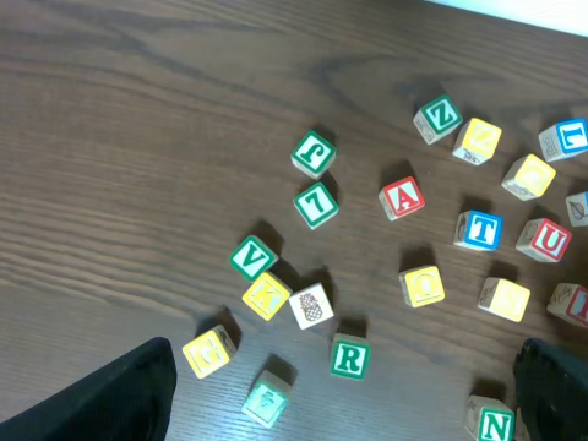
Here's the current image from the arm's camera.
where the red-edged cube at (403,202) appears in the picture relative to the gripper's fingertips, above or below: above
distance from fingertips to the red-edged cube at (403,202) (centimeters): 26.8
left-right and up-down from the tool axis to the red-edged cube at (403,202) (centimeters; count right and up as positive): [5.5, -6.8]
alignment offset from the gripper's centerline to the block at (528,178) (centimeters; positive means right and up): [17.0, -5.2]
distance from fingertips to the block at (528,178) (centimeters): 32.4
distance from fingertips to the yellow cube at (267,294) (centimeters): 25.2
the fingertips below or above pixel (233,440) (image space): above
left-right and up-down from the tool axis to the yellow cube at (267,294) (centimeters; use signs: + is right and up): [-6.3, -13.2]
